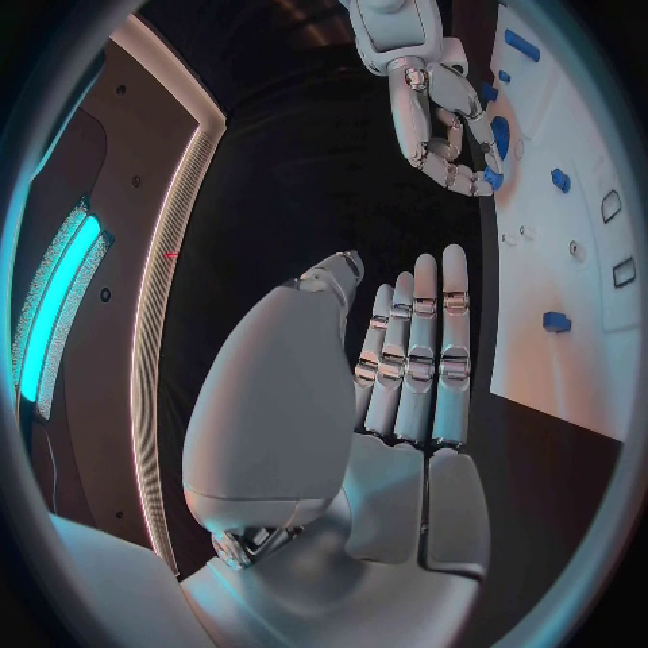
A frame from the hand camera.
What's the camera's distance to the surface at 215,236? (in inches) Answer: 34.9
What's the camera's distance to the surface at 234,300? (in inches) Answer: 30.8
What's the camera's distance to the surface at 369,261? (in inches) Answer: 22.2
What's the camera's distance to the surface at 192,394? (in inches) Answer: 35.0
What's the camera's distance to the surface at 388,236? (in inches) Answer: 21.4
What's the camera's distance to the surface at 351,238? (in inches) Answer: 23.2
